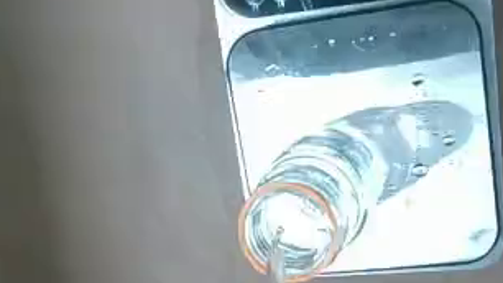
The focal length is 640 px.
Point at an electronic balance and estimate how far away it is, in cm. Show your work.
Position in the image: (355, 2)
Endpoints: (228, 91), (497, 74)
Size in the image = √((497 − 228)² + (91 − 74)²) = 270 px
Physical size ≈ 14.3 cm
Distance from the camera = focal length × physical size ÷ size in the image = 640 × 14.3 ÷ 270 = 33.9 cm
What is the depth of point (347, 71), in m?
0.34
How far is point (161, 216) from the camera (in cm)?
41.6
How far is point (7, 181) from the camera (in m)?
0.43
